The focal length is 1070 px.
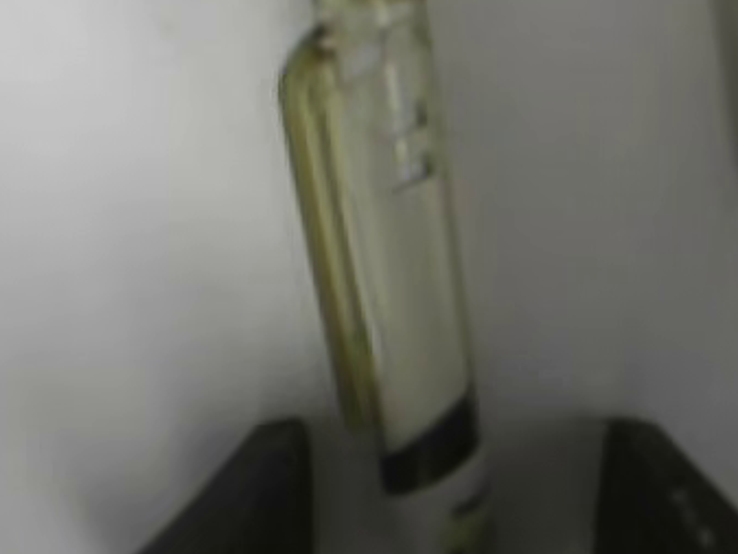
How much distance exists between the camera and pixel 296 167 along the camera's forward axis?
0.11 metres

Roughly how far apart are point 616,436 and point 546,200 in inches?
1.01

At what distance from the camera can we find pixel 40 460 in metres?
0.12

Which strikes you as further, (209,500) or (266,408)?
(266,408)

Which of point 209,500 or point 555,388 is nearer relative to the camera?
point 209,500

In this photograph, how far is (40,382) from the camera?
120 mm

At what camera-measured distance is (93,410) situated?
4.79 inches

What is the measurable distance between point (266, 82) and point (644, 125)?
39 millimetres

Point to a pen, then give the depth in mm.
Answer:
(395, 382), 113 mm

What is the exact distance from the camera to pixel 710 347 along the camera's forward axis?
11.7 cm

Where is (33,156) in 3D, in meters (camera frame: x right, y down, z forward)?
(-0.034, -0.012, 0.112)

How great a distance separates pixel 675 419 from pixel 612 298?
0.02 metres

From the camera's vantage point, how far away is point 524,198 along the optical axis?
0.11m

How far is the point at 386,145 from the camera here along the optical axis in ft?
0.35

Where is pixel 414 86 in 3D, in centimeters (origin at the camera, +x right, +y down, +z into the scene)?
(0.4, -1.9, 10.4)

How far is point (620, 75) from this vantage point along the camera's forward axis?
4.22 inches
